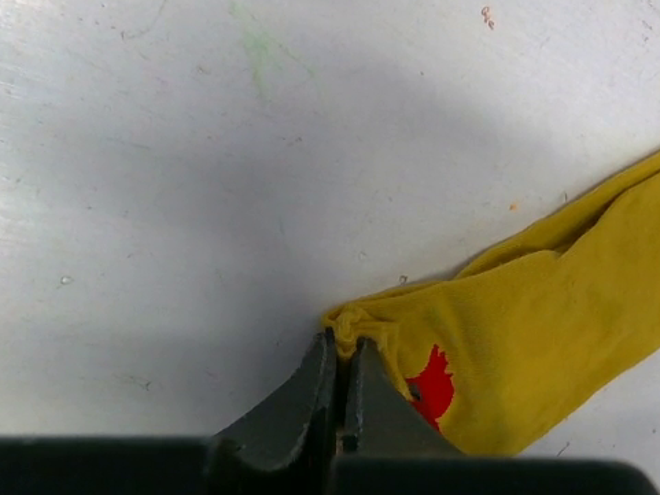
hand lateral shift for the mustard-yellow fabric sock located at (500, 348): 4.8 cm to the right.
